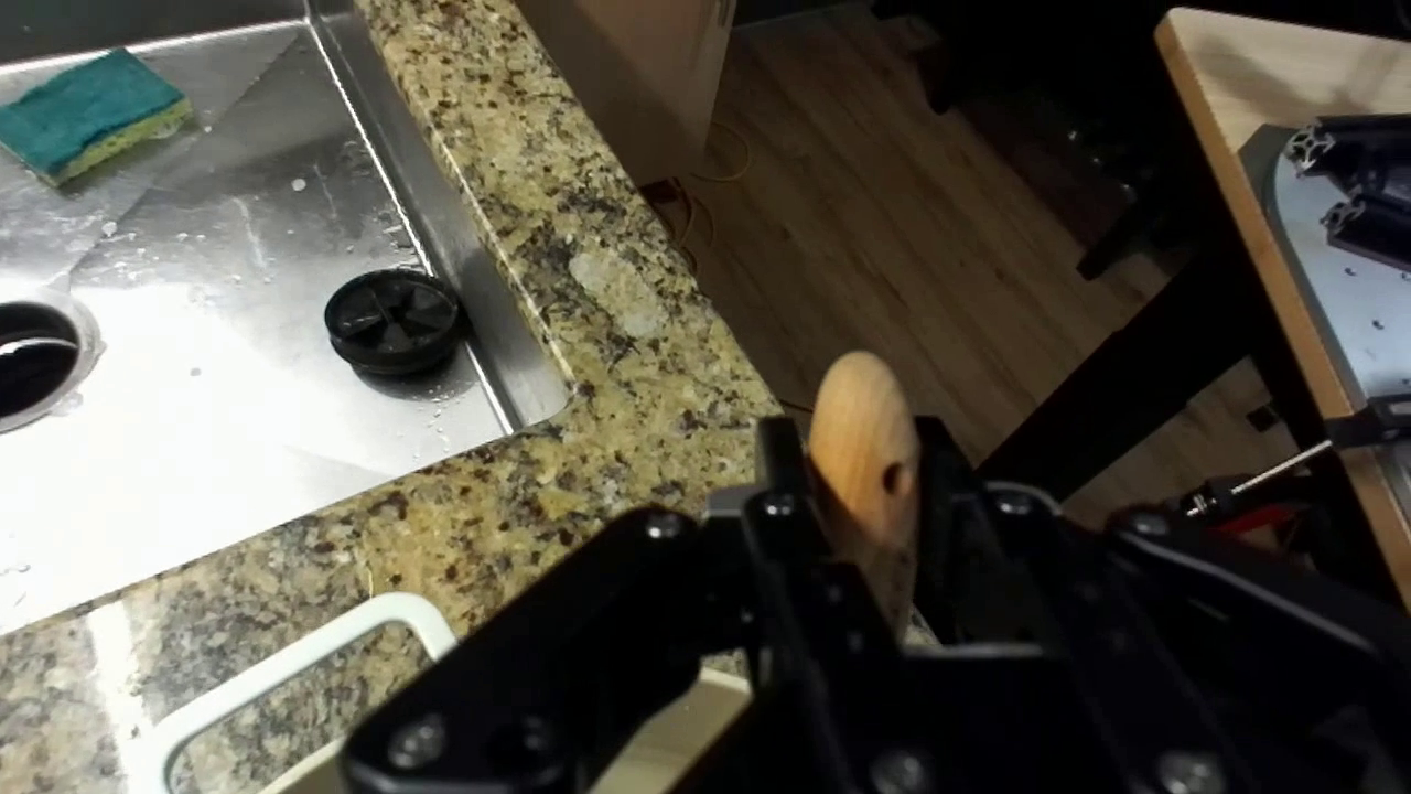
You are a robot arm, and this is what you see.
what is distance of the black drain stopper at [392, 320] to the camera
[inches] 21.4 inches
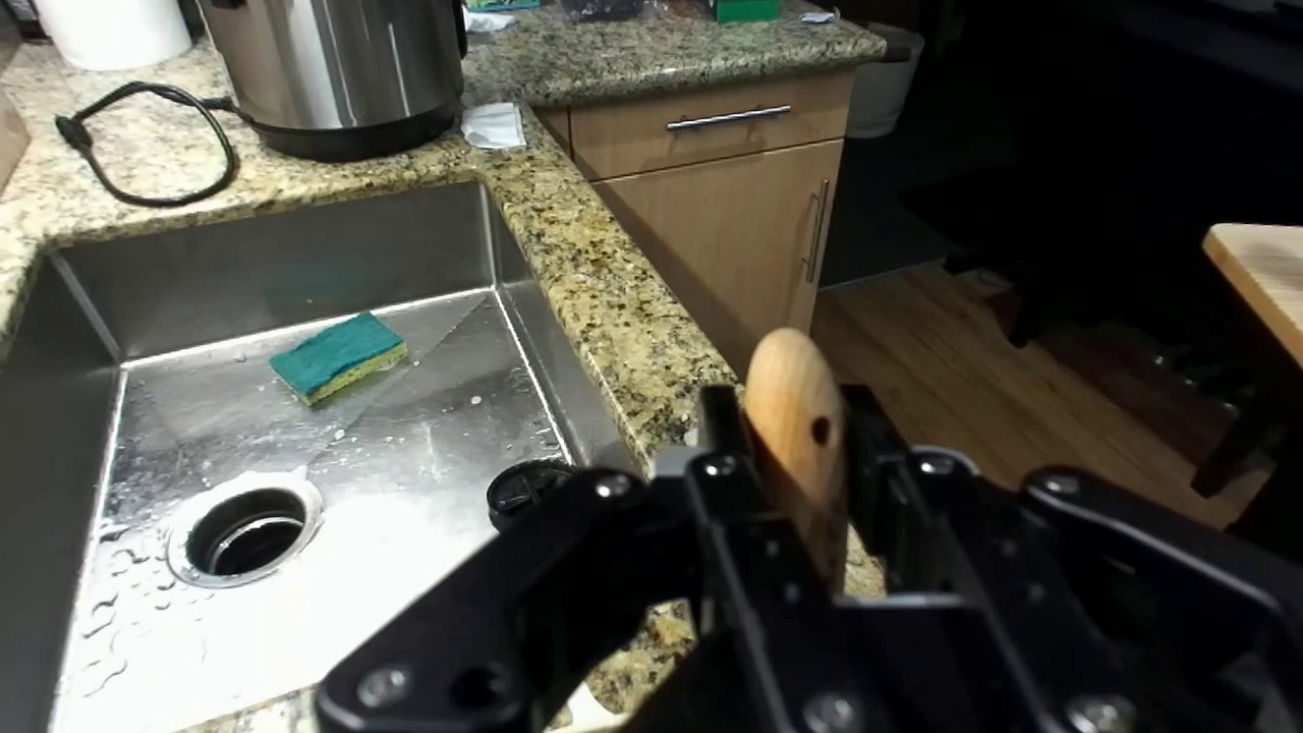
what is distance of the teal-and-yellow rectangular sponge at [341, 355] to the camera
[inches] 29.2 inches
